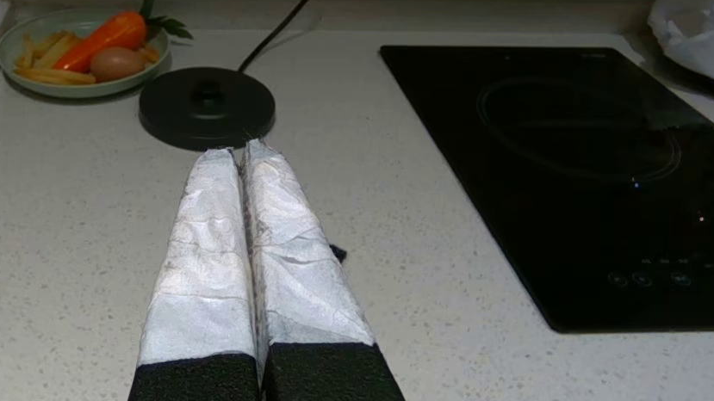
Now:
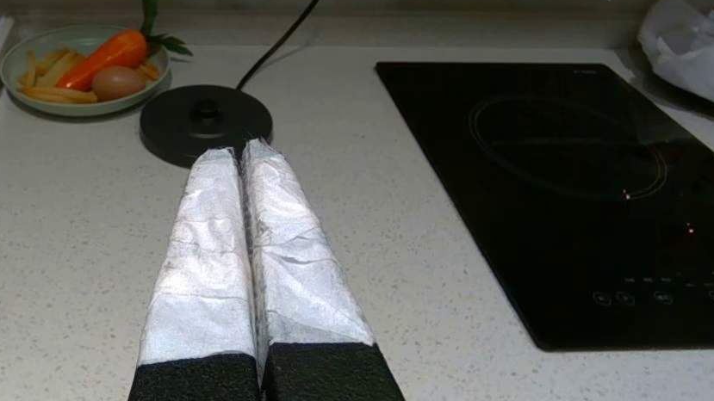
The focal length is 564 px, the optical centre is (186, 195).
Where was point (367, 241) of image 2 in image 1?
[373, 222]
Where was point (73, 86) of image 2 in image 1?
[71, 68]
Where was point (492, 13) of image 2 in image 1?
out of view
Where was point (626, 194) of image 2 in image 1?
[635, 182]
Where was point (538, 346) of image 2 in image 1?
[552, 327]
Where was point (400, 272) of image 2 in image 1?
[408, 253]
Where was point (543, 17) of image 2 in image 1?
[551, 1]
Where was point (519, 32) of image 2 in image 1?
[526, 16]
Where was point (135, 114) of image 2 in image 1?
[134, 95]
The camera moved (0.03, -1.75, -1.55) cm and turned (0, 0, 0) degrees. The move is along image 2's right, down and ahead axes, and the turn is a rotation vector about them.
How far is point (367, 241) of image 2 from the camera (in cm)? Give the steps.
Match in image 1: (373, 222)
Lens distortion: small
With the camera's turn undone = (373, 222) rotated by (0, 0, 0) degrees = (373, 222)
Shift in y = 222 - 241 = -19 px
Pixels from centre = 222 - 195 = 27 px
Depth = (focal length * move down - pixels from centre * move ahead) / shift = (564 * (-1.75) - 27 * (-1.55)) / (-19) = (-987 - (-41.85)) / (-19) = -945.15 / (-19) = 49.7 cm
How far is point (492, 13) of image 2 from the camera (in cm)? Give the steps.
Match in image 1: out of view, so can't triangulate
Depth by eye: about 76.7 cm
